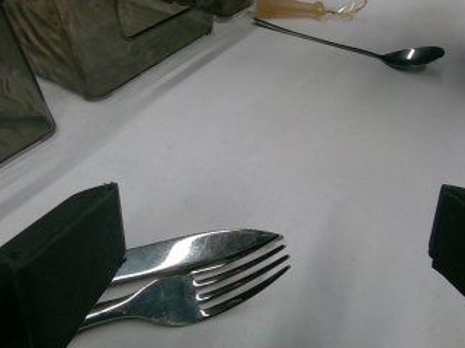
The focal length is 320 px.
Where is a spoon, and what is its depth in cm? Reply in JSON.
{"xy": [411, 58], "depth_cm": 28.3}
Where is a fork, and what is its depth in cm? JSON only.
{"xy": [166, 303], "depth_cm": 13.1}
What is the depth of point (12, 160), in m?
0.178
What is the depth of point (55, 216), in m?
0.064
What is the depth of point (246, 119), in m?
0.221
